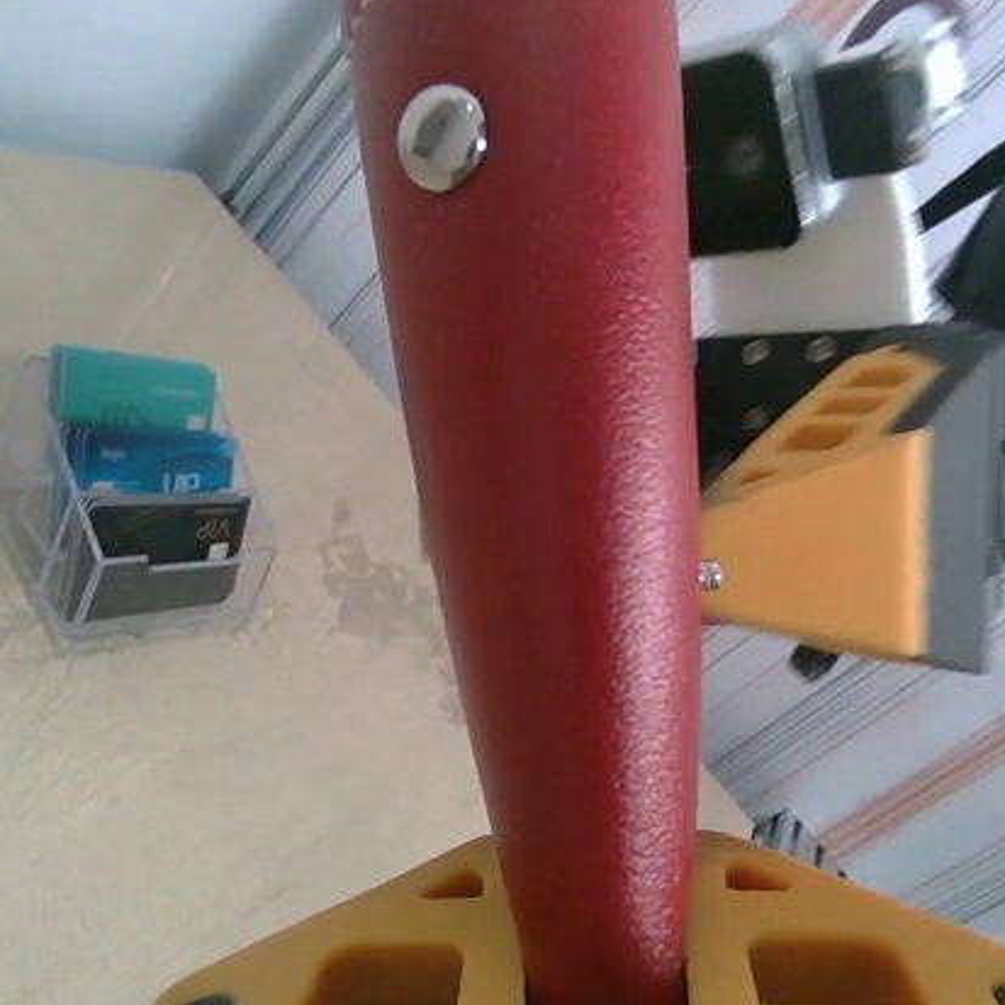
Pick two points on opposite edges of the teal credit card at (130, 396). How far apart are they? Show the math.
Actual span ≈ 3.4 cm
Opposite edges: (129, 424), (134, 353)
Apparent span = sqrt((134 - 129)^2 + (424 - 353)^2) = 71 px
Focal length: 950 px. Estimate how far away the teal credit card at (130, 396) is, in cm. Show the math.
Distance from the camera = focal length * actual span / apparent span = 950 * 3.4 / 71 = 45.5 cm
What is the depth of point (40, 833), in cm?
35.3
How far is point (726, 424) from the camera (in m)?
0.219
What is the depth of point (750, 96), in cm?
19.4
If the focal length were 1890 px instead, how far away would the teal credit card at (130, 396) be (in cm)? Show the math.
Distance from the camera = focal length * actual span / apparent span = 1890 * 3.4 / 71 = 90.5 cm
